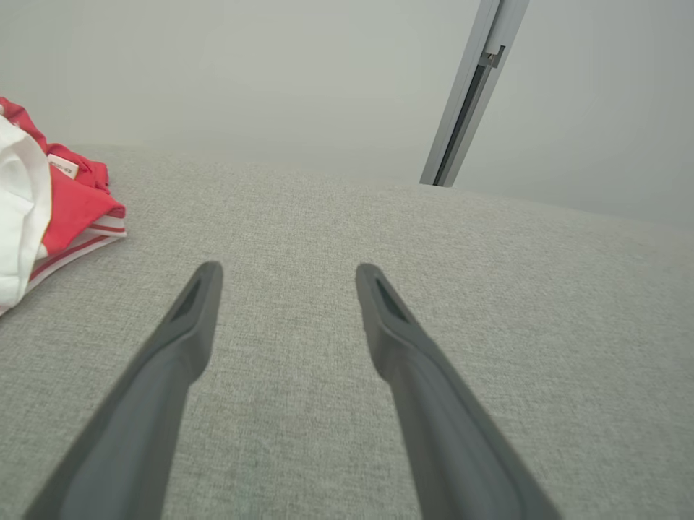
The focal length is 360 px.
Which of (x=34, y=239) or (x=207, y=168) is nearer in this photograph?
(x=34, y=239)

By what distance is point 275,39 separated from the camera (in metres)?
0.566

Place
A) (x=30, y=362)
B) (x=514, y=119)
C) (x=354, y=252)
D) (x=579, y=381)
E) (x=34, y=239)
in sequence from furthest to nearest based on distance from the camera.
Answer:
(x=514, y=119) > (x=354, y=252) > (x=579, y=381) > (x=34, y=239) > (x=30, y=362)

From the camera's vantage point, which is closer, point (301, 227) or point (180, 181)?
point (301, 227)

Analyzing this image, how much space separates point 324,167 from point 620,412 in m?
0.598

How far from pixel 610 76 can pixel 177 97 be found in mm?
761

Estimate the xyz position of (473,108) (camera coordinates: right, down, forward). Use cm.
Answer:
(23.0, -27.7, 66.9)

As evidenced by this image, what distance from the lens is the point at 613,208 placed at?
0.786m

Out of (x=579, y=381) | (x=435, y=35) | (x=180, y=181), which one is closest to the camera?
(x=579, y=381)

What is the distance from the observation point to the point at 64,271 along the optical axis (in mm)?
203

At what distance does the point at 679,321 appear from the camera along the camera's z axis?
0.918 ft

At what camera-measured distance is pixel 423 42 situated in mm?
585

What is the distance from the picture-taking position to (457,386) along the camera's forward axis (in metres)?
0.071

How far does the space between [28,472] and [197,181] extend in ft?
0.855

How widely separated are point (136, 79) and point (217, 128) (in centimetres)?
16.8

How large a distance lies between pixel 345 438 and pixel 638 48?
78.4cm

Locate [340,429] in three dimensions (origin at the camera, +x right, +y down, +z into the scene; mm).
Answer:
(-3, 79, 167)

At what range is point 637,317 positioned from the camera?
0.272 m

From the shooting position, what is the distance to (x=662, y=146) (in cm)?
70.9

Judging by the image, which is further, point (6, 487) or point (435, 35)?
point (435, 35)

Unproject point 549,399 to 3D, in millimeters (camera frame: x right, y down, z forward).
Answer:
(106, 74, 202)

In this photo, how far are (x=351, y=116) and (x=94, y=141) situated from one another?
0.522 meters

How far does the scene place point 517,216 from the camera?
375mm
